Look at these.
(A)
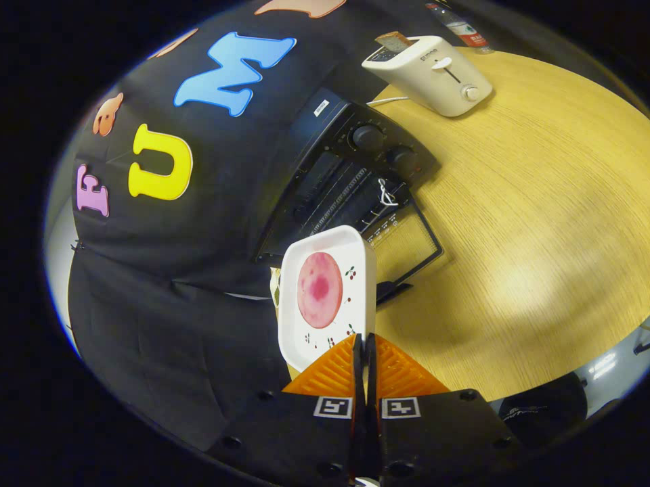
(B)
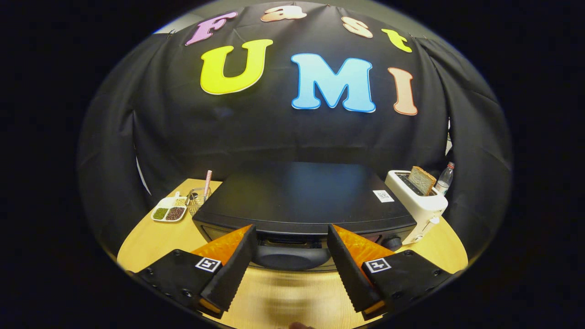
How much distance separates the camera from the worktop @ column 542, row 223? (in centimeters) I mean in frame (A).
13.7
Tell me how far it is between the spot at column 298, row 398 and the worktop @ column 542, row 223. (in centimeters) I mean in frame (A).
26.1
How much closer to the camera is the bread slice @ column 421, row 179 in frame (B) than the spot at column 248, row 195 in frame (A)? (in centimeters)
41.1
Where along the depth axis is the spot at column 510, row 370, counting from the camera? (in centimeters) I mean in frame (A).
11.4
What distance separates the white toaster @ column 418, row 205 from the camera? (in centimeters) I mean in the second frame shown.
21.9
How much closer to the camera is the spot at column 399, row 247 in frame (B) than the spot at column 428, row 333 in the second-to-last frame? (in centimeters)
7.9
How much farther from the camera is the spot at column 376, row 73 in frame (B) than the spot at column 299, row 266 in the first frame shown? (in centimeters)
19.1
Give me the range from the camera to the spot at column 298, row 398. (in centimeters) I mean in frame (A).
6.3
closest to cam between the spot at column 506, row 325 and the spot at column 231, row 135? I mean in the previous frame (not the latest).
spot at column 506, row 325
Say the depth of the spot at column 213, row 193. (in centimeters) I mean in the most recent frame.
20.6
